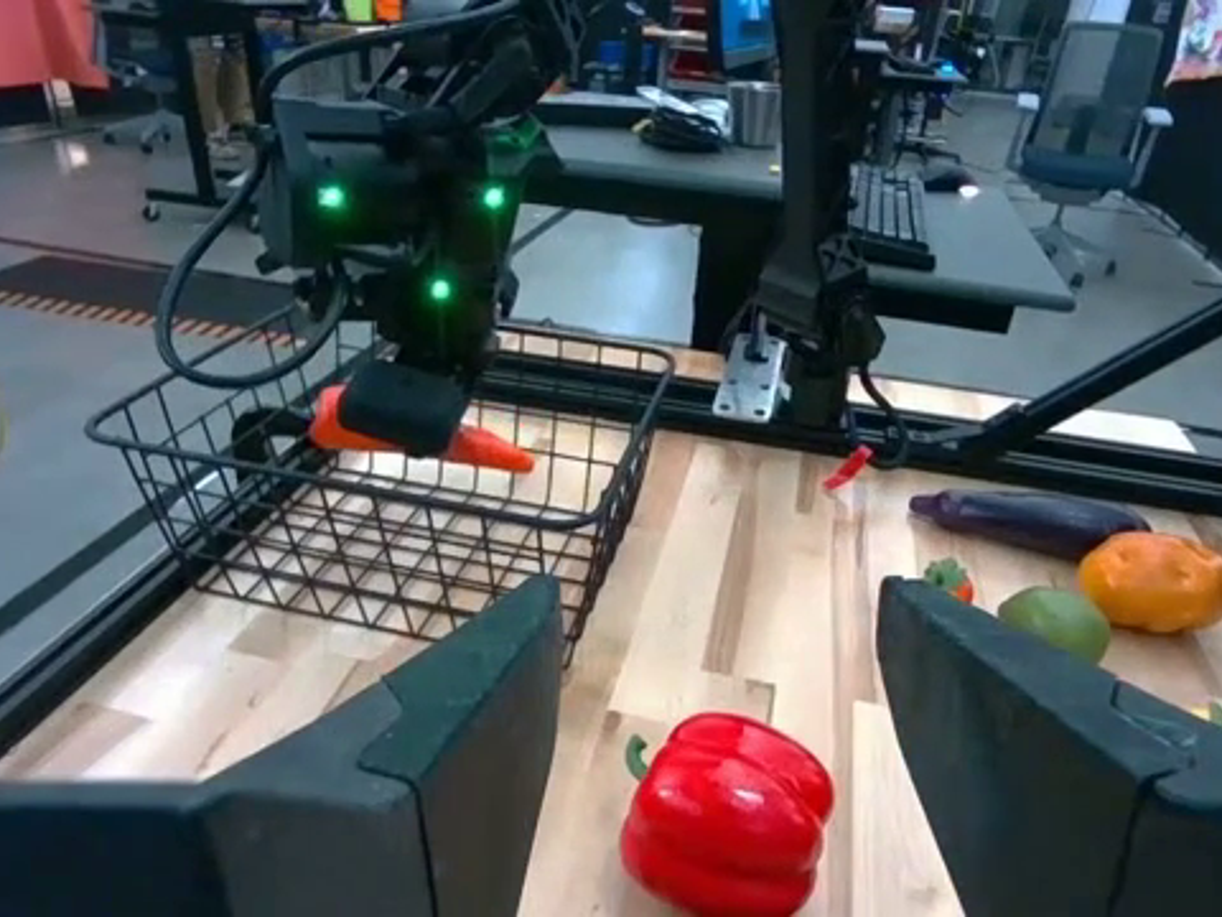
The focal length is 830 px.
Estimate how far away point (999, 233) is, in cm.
116.0
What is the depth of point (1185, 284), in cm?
417.3
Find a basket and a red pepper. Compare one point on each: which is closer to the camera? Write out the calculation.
Basket: at (372, 538), depth ≈ 56.4 cm
Red pepper: at (734, 793), depth ≈ 32.5 cm
Depths: 32.5 < 56.4
Answer: red pepper
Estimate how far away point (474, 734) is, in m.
0.070
